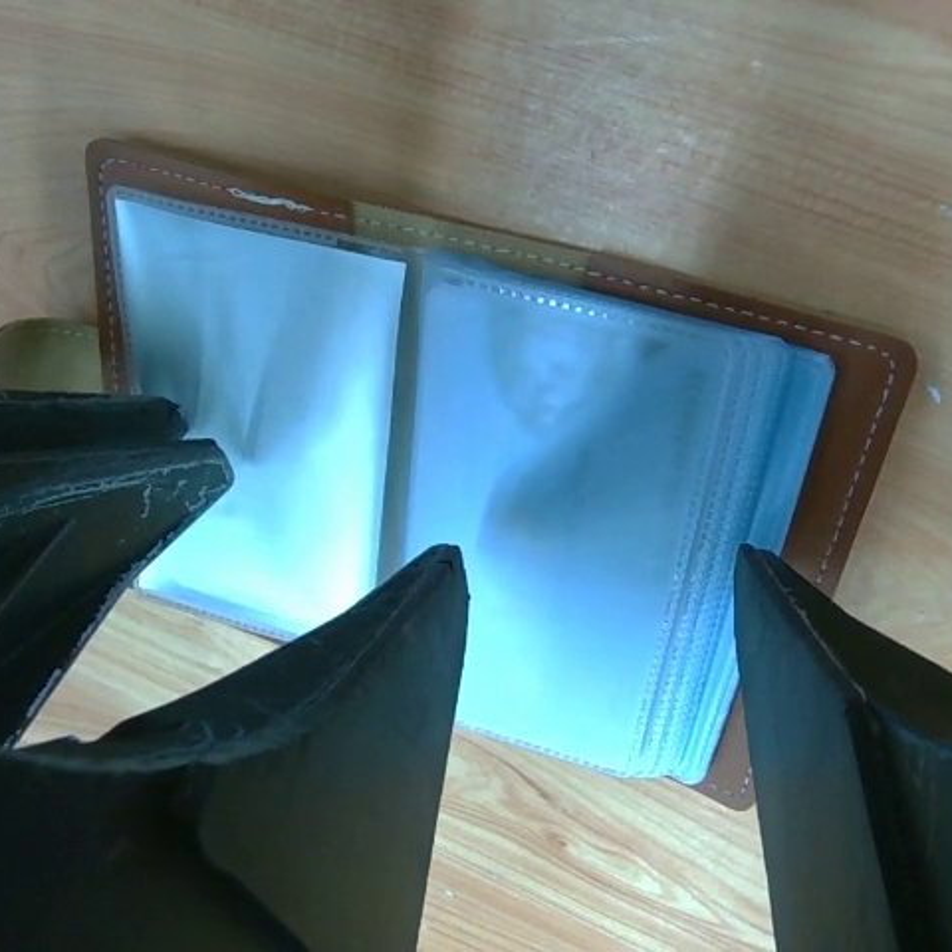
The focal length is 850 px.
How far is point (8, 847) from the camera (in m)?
0.042
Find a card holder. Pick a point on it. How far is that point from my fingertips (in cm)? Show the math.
Where the fingertips would meet: pixel (564, 574), depth ≈ 14.9 cm
Card holder: pixel (352, 385), depth ≈ 16.1 cm
Ahead = object depth − fingertip depth = 16.1 − 14.9 = 1.2 cm
Right of the fingertips ≈ -4.1 cm
Down from the fingertips ≈ -3.4 cm
Distance = √(ahead² + right² + down²) = √(1.2² + (-4.1)² + (-3.4)²) = 5.5 cm
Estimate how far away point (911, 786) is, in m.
0.062
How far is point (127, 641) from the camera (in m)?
0.221
